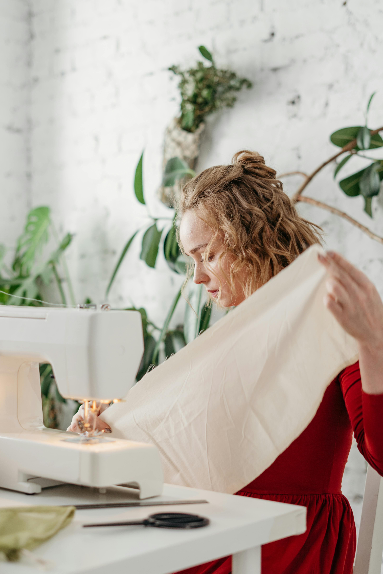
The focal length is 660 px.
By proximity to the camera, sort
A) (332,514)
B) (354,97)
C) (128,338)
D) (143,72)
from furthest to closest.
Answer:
(143,72) → (354,97) → (332,514) → (128,338)

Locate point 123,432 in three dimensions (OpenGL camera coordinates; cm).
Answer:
(-13, -29, -130)

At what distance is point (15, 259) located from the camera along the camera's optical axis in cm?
316

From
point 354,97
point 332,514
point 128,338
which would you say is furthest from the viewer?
point 354,97

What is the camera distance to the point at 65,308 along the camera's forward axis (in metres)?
1.10

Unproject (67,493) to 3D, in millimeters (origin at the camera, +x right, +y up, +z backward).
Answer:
(-197, -327, -1045)

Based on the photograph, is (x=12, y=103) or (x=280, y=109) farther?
(x=12, y=103)

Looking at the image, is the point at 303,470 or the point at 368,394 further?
the point at 303,470

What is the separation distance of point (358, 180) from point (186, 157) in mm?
715

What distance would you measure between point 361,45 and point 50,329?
1630 millimetres

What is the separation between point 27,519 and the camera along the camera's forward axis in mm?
820

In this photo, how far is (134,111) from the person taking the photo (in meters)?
2.87

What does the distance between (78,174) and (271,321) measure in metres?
2.11

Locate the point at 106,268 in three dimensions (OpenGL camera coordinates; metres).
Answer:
(-0.38, 0.08, -2.96)

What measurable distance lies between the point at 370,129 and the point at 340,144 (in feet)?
0.49

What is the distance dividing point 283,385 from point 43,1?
2727 millimetres

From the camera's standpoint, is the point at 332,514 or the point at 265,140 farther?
the point at 265,140

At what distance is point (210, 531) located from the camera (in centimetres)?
84

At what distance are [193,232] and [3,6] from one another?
2254 mm

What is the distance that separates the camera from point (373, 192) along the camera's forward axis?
2.00 metres

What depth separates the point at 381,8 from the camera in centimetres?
214

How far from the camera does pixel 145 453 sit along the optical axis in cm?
102

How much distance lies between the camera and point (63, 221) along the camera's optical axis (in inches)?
124
